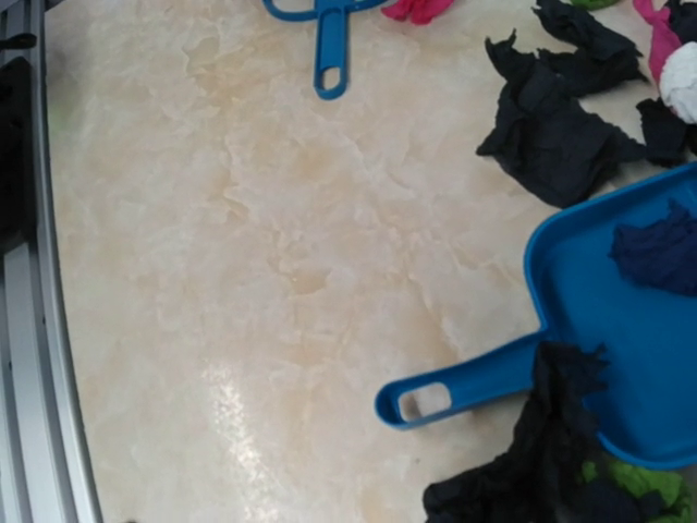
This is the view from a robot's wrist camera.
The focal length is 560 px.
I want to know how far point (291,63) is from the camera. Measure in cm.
Roughly 34.2 cm.
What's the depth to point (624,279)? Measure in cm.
It's 23.0 cm away.
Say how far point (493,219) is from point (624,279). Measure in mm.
Around 67 mm.
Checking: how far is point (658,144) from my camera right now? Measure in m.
It's about 0.250 m away.
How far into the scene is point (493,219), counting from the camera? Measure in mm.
Maybe 262 mm.
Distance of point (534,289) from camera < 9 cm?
no
